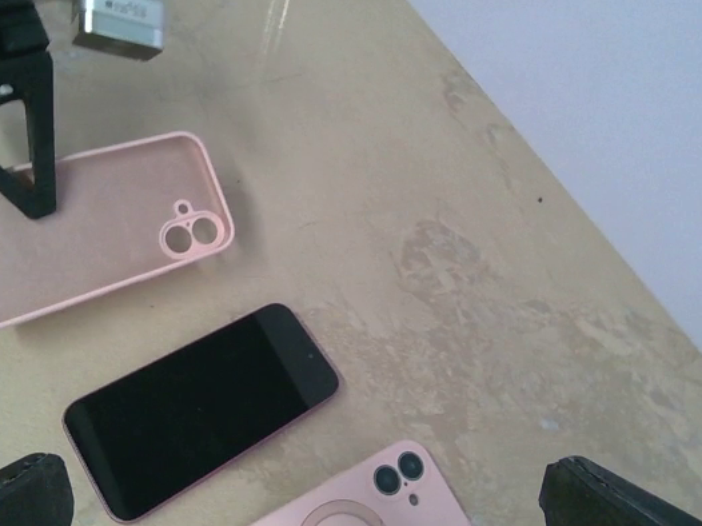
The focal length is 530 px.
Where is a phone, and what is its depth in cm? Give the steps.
Location: (163, 426)
Edge pixels: (87, 471), (310, 337)
Apparent size = sqrt((310 - 87)^2 + (471 - 337)^2) = 260 px
Physical size ≈ 14.5 cm
Distance = focal length * physical size / apparent size = 530 * 14.5 / 260 = 29.6 cm
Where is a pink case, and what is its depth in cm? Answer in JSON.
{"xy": [143, 212], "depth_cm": 30.4}
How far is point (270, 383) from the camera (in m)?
0.31
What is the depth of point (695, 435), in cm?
38.8
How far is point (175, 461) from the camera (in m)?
0.27
